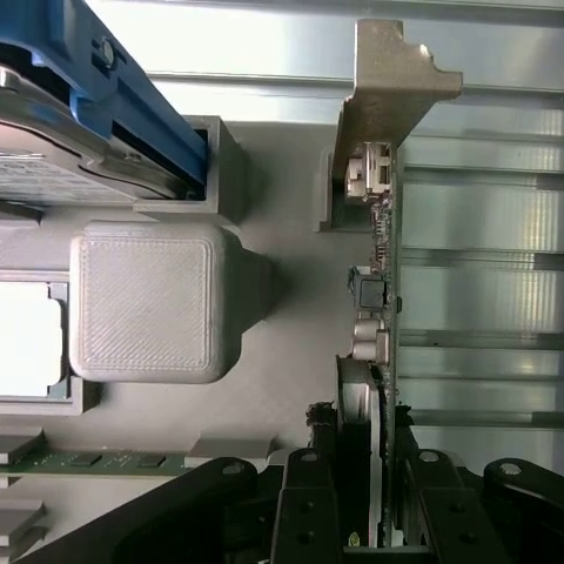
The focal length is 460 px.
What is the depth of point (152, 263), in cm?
7.9
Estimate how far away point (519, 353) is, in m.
0.227
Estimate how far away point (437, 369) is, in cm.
22.8
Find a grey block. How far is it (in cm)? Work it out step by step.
Pixel: (153, 299)
Edges: (169, 223), (169, 383)
Size in the image = 383 - 223 = 160 px
True size: about 2.8 cm
Distance from the camera = focal length * true size / size in the image = 460 * 2.8 / 160 = 8.1 cm
